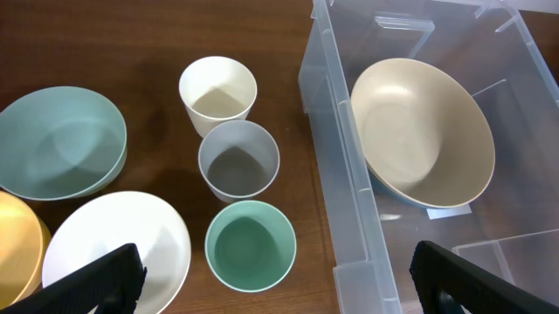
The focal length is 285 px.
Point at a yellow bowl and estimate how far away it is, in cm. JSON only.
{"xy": [13, 253], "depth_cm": 26.8}
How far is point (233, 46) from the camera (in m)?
0.416
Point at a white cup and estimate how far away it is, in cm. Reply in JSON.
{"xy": [218, 91], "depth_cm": 34.7}
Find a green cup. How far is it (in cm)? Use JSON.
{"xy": [250, 244], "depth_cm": 31.6}
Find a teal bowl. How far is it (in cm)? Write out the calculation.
Pixel: (60, 143)
Edge pixels: (63, 86), (63, 199)
Apparent size = 199 - 86 = 113 px
Real size ~ 11.7 cm
Depth = focal length * real size / apparent size = 285 * 11.7 / 113 = 29.5 cm
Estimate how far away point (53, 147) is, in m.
0.309
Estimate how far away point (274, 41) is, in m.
0.435
